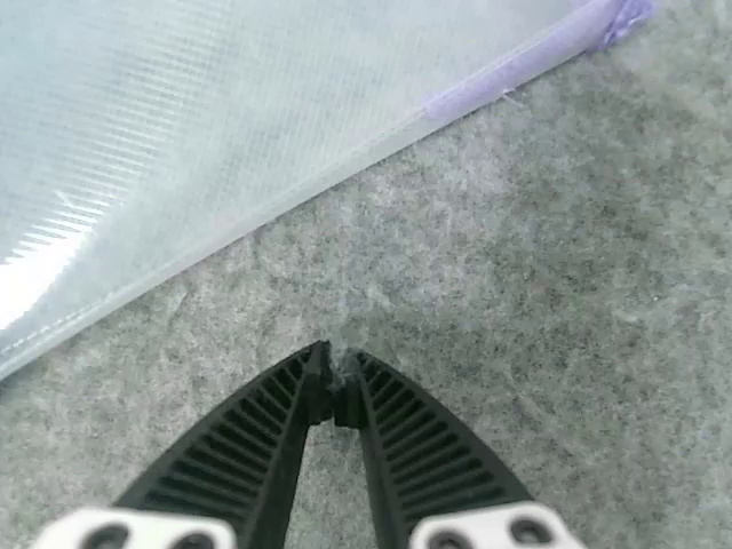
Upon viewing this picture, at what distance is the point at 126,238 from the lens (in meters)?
0.131

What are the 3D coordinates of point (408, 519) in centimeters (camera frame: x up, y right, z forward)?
(-3.6, 0.5, 7.6)

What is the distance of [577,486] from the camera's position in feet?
0.434

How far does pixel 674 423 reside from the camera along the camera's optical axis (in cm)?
13.6

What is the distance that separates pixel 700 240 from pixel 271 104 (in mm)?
121

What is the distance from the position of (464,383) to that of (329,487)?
4.3 centimetres

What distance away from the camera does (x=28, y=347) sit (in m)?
0.127

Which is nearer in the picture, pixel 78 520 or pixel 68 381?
pixel 78 520

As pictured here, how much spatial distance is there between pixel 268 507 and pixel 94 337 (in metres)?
0.074

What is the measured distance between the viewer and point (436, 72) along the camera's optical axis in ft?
0.463

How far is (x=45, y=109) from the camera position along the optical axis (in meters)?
0.133

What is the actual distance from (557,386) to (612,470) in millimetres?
25

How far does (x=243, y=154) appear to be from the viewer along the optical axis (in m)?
0.135

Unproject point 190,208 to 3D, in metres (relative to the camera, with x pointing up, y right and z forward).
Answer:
(0.017, -0.048, 0.133)

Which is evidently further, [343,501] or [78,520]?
[343,501]

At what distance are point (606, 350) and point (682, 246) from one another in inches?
1.41

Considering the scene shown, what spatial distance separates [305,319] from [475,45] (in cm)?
8.8

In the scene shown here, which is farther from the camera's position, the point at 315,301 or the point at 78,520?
the point at 315,301

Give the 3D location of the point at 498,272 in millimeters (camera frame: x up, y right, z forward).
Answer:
(1, 32, 137)

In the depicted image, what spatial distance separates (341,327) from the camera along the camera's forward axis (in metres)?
0.132

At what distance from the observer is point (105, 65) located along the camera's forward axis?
5.34 inches
